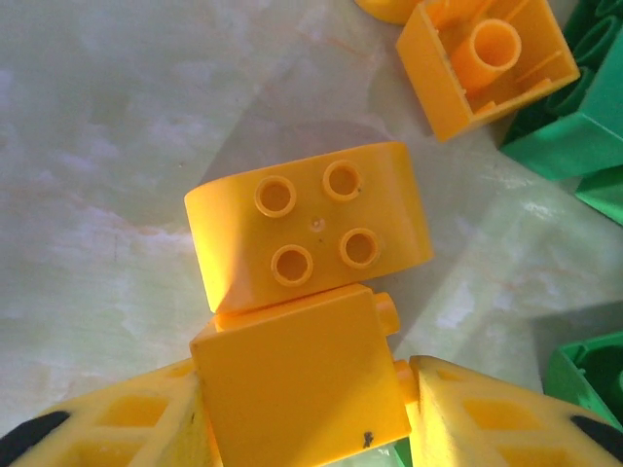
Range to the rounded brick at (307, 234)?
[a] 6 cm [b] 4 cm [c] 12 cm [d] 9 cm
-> d
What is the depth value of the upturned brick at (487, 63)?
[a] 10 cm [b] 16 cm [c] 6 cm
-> a
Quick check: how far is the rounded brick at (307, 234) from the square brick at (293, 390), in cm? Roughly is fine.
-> 3 cm
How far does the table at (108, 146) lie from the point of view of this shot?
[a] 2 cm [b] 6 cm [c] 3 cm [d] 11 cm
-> d
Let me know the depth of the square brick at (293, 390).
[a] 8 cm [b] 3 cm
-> a
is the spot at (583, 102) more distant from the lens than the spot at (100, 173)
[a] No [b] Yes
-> a
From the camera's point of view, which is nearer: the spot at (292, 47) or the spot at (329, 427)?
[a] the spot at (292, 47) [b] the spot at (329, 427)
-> b
